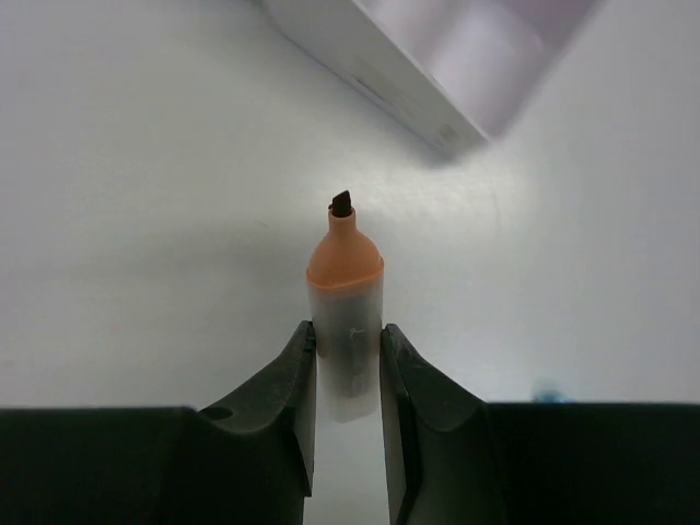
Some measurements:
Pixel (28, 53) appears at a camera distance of 9.7 inches.
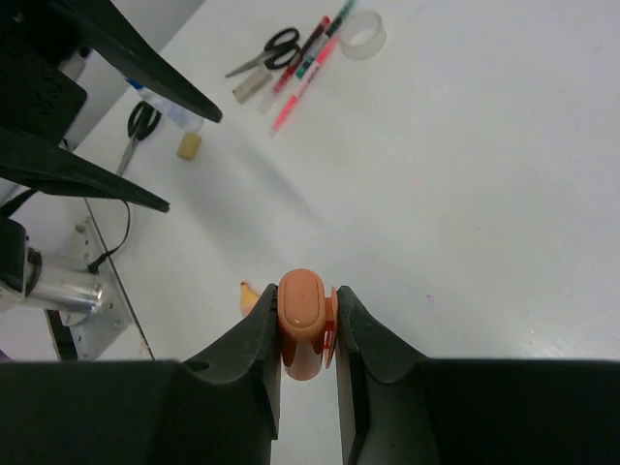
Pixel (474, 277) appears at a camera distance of 11.9 inches.
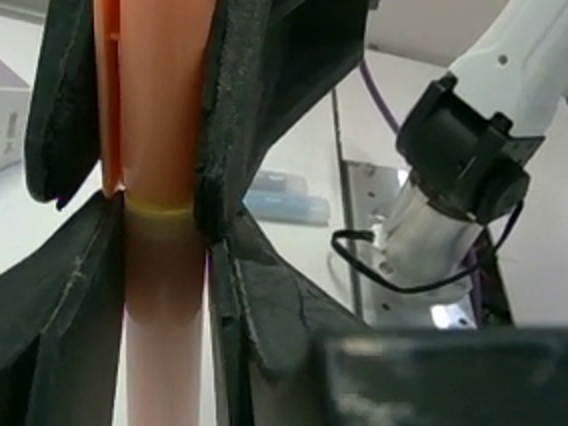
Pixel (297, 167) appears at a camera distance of 27.4 inches.
